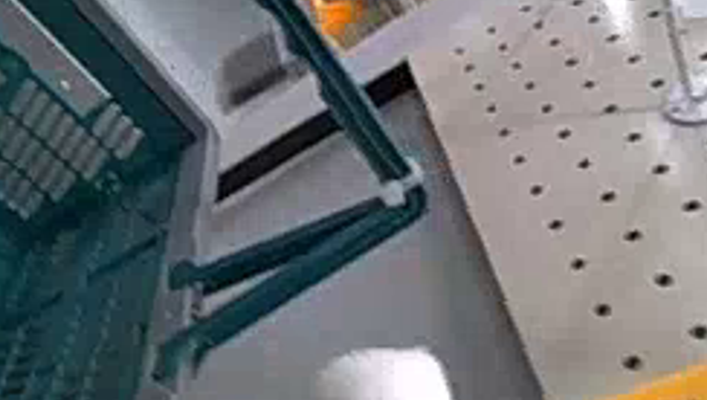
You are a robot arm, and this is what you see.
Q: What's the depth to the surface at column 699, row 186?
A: Roughly 288 millimetres from the viewpoint.
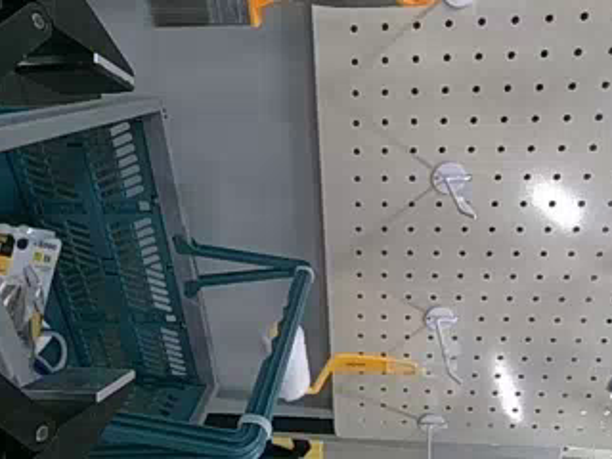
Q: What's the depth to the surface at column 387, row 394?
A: Roughly 548 millimetres from the viewpoint.
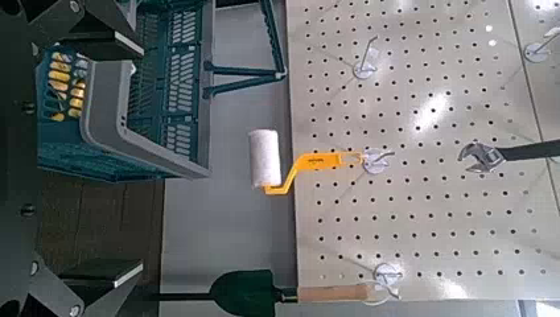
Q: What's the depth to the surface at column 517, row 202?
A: Roughly 435 millimetres from the viewpoint.
